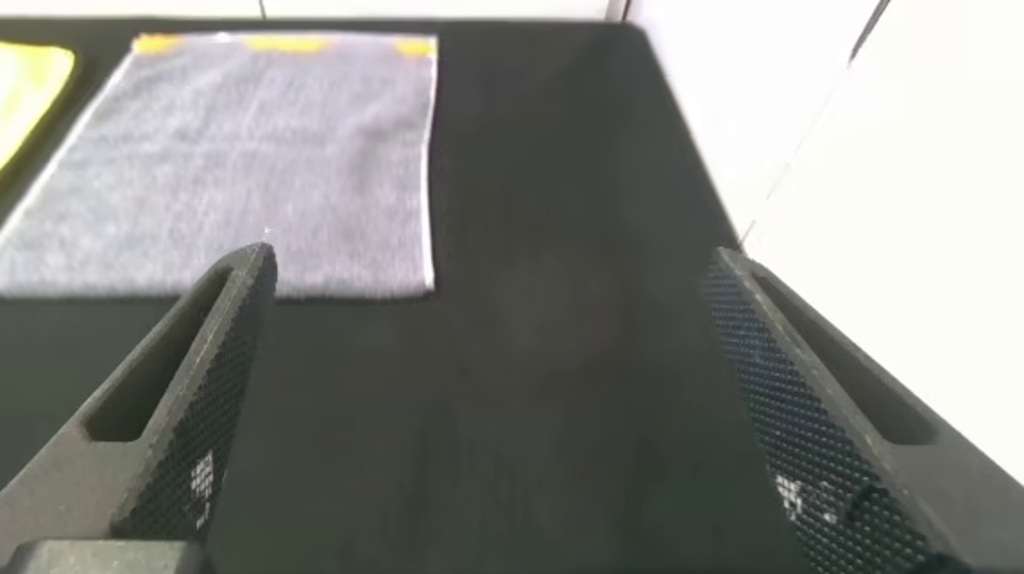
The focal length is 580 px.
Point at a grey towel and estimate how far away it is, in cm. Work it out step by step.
Pixel: (246, 142)
Endpoints: (51, 164), (425, 165)
Size in pixels = √((425 − 51)² + (165 − 164)²) = 374 px
True size ≈ 32.0 cm
Distance = focal length × true size / size in pixels = 580 × 32.0 / 374 = 49.6 cm
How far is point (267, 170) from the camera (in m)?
0.484
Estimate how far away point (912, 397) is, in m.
0.084
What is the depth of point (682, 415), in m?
0.353
